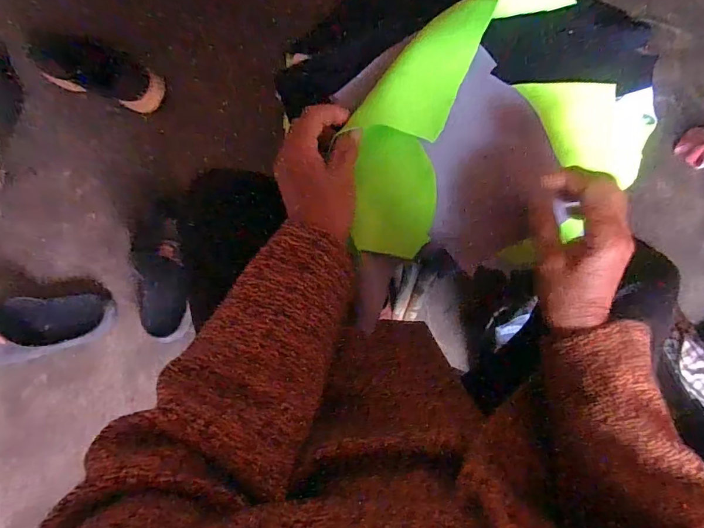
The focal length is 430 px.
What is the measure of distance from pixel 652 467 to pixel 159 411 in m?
0.338

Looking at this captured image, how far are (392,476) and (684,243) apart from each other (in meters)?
0.855

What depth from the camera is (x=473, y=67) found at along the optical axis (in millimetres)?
380

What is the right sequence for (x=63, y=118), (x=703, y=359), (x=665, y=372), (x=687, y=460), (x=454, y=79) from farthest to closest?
(x=63, y=118) > (x=665, y=372) > (x=703, y=359) > (x=454, y=79) > (x=687, y=460)

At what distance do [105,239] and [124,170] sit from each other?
142 mm

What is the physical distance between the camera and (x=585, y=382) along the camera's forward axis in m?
0.286

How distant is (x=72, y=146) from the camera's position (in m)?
0.956

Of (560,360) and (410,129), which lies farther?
(410,129)

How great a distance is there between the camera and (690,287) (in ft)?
2.637

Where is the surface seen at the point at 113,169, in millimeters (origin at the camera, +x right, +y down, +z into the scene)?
(-456, -179, 943)

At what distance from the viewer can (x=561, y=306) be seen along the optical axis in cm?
29.6

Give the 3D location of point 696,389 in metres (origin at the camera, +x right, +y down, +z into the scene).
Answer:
(0.536, 0.193, 0.585)

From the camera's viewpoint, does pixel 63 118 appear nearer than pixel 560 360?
No

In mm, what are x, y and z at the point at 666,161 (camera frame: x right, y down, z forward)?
(648, -210, 825)

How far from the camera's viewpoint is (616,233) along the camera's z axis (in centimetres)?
28.0

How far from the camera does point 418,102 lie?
380 millimetres

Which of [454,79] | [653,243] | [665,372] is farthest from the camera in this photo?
[653,243]

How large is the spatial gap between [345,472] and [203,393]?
11.2cm

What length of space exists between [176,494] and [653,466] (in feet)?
1.030

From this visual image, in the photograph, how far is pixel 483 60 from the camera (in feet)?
1.231

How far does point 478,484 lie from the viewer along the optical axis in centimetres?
28.6

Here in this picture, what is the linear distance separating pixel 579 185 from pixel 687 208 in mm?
733

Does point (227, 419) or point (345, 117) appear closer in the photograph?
point (227, 419)
